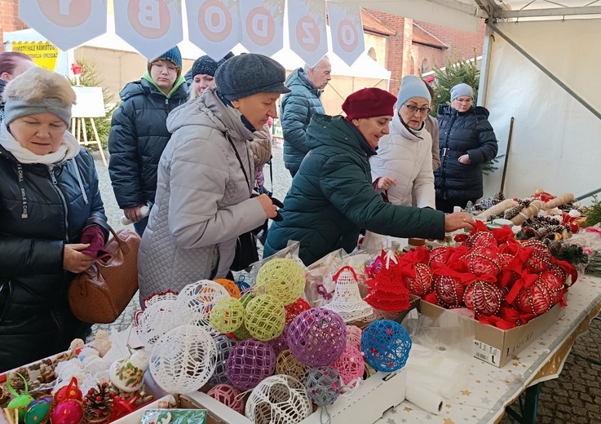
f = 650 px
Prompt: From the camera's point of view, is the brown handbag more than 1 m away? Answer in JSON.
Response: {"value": true}

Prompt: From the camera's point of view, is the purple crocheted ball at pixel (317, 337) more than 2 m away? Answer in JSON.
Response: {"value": false}

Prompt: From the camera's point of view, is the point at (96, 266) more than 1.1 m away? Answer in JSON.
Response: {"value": true}

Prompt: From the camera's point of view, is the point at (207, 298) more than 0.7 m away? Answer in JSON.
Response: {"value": true}

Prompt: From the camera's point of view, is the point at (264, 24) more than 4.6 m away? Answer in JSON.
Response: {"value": false}

